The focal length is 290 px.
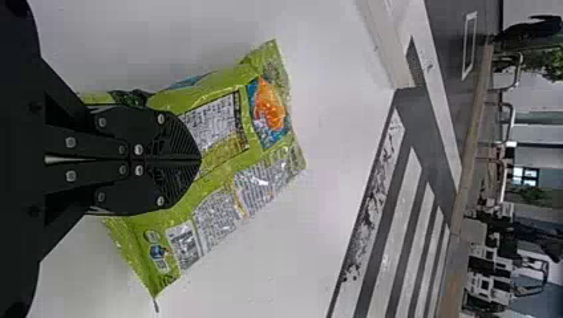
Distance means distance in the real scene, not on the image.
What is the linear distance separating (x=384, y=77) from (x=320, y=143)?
0.276 meters

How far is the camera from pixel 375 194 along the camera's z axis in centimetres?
253.8

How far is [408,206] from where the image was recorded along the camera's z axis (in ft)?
10.900

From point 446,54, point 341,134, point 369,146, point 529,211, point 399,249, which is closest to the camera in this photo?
point 341,134

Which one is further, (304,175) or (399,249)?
(399,249)

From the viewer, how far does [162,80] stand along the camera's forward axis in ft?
0.827

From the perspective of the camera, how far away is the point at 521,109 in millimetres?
9843

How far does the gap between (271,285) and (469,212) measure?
22.504ft

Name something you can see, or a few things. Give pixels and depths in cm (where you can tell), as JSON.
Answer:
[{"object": "green snack bag", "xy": [256, 150]}, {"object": "white bench", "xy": [319, 53], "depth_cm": 42.9}]

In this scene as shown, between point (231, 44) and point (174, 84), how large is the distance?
9.3cm

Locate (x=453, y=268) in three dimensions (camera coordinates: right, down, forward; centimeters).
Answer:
(343.4, 227.6, 586.9)

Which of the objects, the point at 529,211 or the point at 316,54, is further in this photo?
the point at 529,211

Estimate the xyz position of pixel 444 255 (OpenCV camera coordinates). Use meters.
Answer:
(2.934, 1.812, 5.315)

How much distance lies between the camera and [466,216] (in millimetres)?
5796

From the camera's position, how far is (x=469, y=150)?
6023mm

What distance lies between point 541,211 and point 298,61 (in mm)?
15439

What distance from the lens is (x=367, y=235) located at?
8.193 ft

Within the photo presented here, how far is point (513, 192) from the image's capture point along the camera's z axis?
40.201 feet
